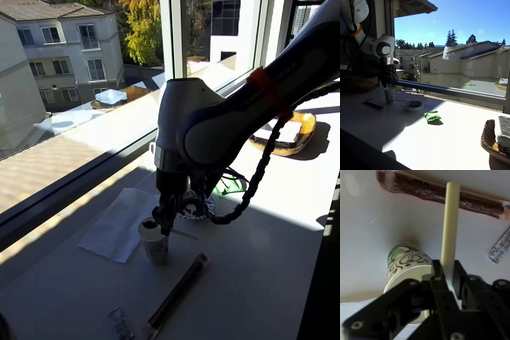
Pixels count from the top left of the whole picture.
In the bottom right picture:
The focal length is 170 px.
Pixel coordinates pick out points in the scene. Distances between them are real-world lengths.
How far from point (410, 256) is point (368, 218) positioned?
100 mm

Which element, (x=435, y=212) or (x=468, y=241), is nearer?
(x=435, y=212)

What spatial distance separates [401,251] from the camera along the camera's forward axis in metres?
0.240

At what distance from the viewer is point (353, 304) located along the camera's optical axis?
1.029 ft

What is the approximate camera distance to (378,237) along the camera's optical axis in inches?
10.85

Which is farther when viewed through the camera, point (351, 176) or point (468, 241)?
point (468, 241)

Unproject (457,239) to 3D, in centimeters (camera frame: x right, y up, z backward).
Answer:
(5.7, 2.8, -31.4)

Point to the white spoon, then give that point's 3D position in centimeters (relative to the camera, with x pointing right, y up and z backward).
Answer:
(451, 219), at (2.2, 3.0, -14.9)

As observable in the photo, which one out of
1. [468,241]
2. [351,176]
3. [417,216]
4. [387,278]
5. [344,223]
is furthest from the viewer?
[468,241]

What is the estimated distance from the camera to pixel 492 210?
11.55 inches

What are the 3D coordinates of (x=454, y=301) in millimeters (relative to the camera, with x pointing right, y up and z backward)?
(16, -25, -95)

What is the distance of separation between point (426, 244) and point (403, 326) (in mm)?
203

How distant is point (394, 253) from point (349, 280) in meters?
0.108

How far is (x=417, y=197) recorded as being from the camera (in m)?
0.265

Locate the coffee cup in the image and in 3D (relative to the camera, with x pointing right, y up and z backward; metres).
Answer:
(406,261), at (-0.021, -0.007, -0.201)

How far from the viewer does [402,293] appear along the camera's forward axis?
0.349 feet

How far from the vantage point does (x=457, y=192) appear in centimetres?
14.6

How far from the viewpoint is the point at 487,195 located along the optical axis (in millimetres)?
292

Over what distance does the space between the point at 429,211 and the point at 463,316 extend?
0.722 feet
